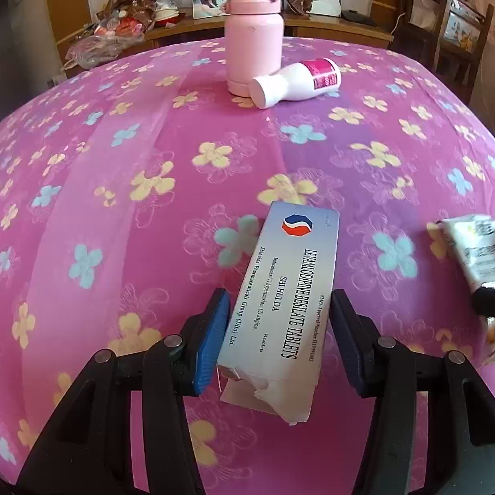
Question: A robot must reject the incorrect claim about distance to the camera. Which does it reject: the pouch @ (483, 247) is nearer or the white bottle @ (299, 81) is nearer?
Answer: The white bottle is nearer

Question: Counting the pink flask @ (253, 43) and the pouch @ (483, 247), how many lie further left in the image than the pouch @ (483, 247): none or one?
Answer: One

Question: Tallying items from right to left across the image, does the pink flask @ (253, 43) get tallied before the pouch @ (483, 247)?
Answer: No

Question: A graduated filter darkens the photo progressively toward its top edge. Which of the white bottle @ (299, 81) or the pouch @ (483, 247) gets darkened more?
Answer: The white bottle

